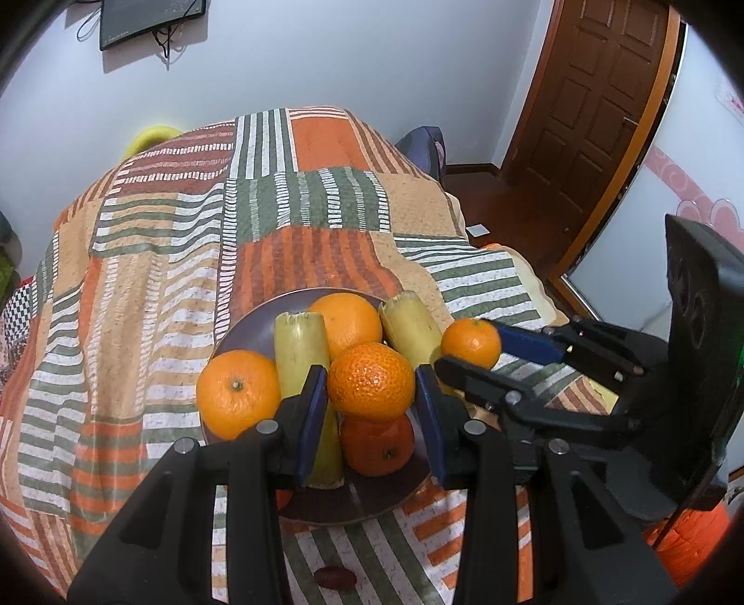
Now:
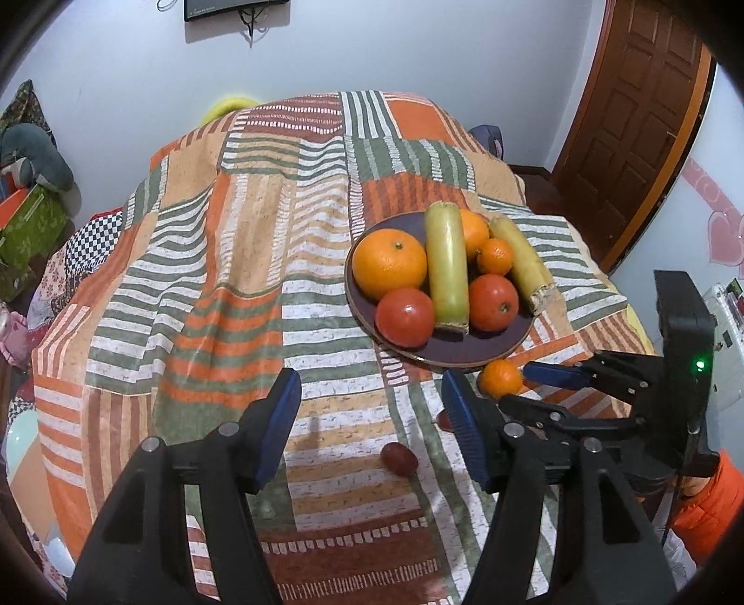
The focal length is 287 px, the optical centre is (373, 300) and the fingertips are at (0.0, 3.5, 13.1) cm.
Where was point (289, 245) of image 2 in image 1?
[152, 356]
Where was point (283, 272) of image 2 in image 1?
[145, 399]
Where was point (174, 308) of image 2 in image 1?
[64, 439]
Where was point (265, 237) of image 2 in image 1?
[133, 343]
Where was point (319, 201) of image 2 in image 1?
[183, 289]
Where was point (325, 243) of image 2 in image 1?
[186, 353]
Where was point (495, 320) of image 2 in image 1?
[380, 466]
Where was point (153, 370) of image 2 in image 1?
[63, 505]
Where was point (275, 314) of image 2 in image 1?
[142, 452]
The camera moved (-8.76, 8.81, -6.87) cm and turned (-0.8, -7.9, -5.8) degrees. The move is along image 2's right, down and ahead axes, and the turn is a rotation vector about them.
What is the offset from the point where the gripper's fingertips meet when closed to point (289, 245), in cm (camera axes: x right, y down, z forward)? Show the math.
Same point in image 1: (152, 356)
Lens distortion: too large to triangulate
Depth by eye ≈ 29.6 cm
Right of the camera ≈ -9.0 cm
Down from the camera ≈ -6.0 cm
Offset = (right, down, depth) - fingertips = (-9.0, -6.0, 29.6) - (0.0, 3.5, 13.1) = (-9.0, -9.5, 16.5) cm
Between the fingers? no
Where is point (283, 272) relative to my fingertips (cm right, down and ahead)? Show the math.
Same point in image 1: (145, 399)
Lens distortion: too large to triangulate
Depth by eye ≈ 26.8 cm
Right of the camera ≈ -8.7 cm
Down from the camera ≈ -2.6 cm
Offset = (right, down, depth) - fingertips = (-8.7, -2.6, 26.8) - (0.0, 3.5, 13.1) = (-8.7, -6.1, 13.7) cm
Between the fingers? no
